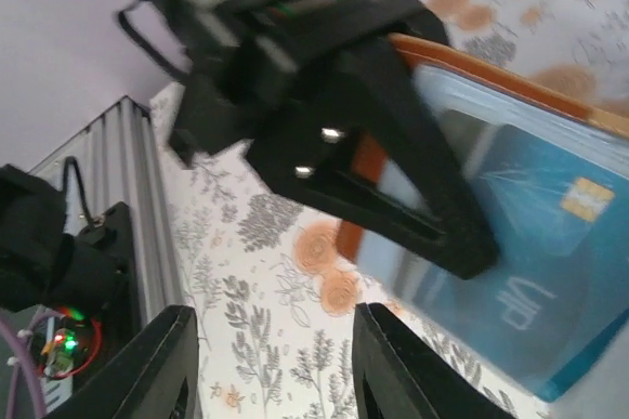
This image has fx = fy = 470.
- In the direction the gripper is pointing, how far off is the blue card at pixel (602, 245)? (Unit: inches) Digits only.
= 1.1
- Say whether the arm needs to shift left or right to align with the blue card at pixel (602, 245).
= right
